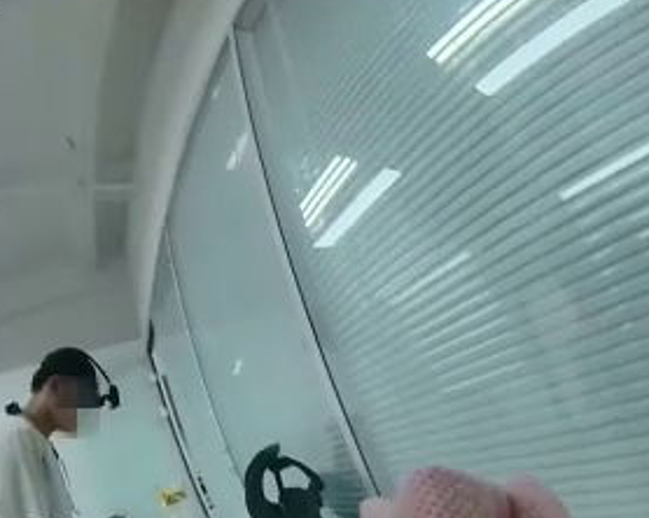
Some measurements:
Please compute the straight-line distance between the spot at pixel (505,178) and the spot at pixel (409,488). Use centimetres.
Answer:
41.6 centimetres
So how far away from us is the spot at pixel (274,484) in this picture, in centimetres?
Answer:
75.3 centimetres
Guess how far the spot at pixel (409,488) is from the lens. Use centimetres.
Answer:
8.3 centimetres
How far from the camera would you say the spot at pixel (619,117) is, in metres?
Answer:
0.294 metres
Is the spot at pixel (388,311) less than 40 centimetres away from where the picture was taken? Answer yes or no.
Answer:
no
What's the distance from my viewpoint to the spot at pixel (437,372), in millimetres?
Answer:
494 millimetres
